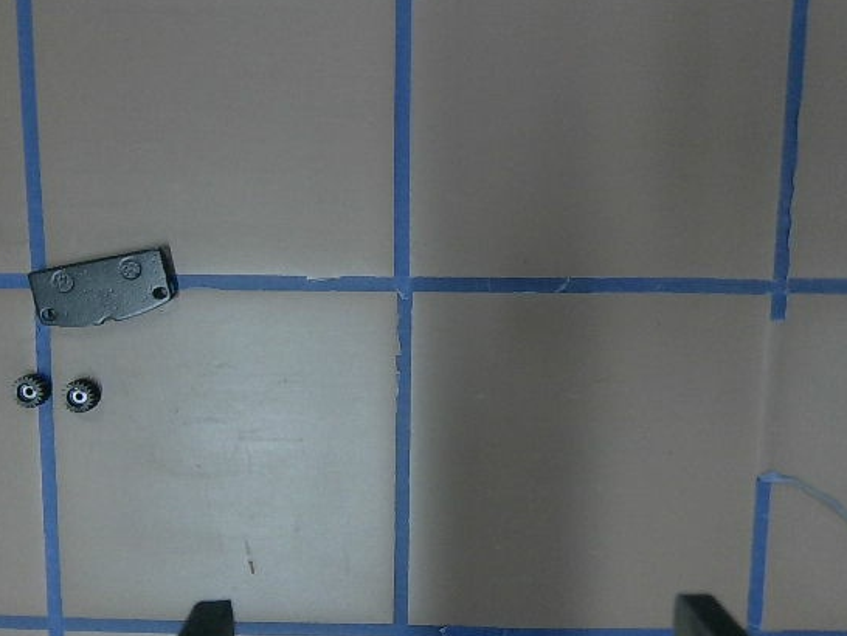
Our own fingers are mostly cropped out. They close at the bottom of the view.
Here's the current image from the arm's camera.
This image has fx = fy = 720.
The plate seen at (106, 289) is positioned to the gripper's left.
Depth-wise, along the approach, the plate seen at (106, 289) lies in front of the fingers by 311 millimetres.
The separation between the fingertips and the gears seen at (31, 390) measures 406 millimetres.
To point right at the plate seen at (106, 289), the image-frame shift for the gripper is up.
